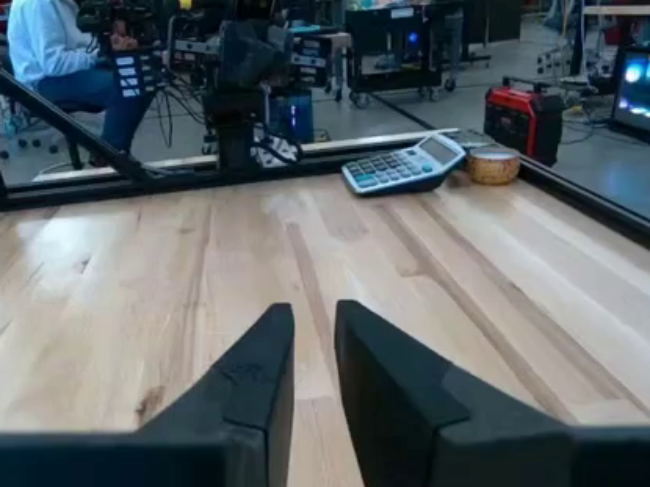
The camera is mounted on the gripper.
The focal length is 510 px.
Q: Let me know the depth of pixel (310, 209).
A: 61.9cm
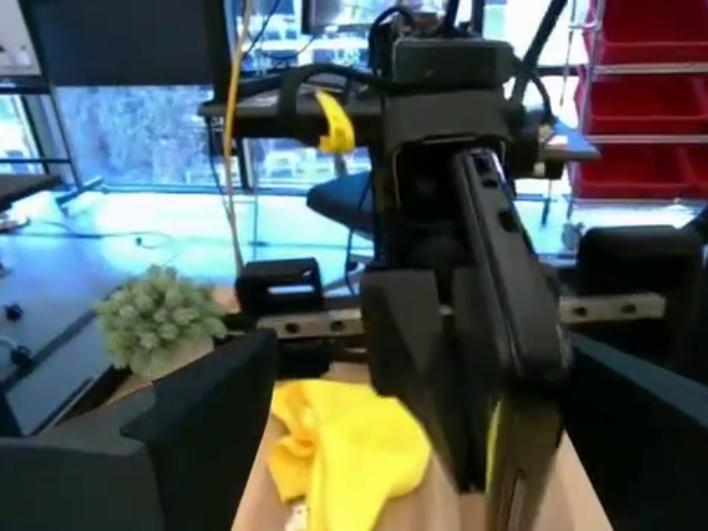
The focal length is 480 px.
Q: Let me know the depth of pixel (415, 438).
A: 48.8cm
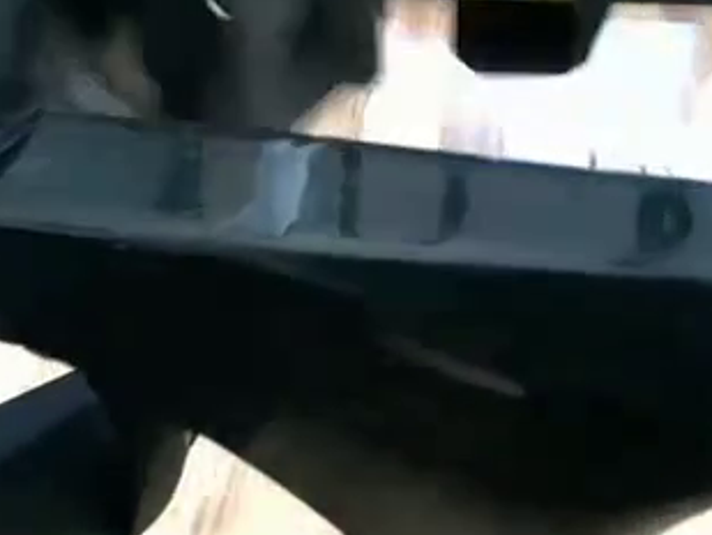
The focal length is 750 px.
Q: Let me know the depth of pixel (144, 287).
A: 6.6cm
